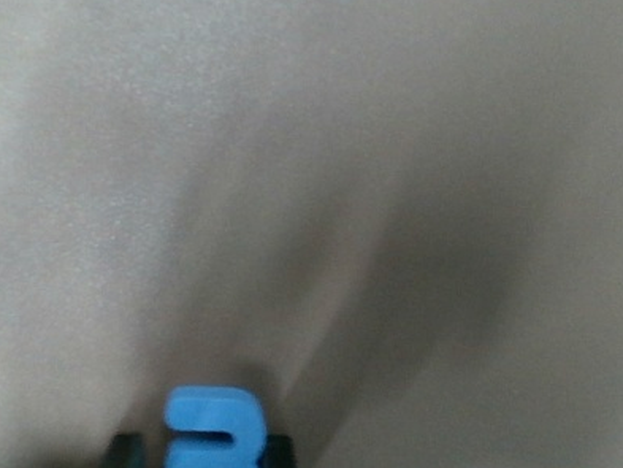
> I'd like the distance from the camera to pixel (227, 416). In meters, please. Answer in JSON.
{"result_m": 0.138}
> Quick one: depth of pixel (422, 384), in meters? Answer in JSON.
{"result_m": 0.158}
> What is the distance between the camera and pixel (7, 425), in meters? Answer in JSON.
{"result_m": 0.145}
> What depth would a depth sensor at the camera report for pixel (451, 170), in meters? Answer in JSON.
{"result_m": 0.151}
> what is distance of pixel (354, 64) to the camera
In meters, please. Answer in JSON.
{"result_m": 0.145}
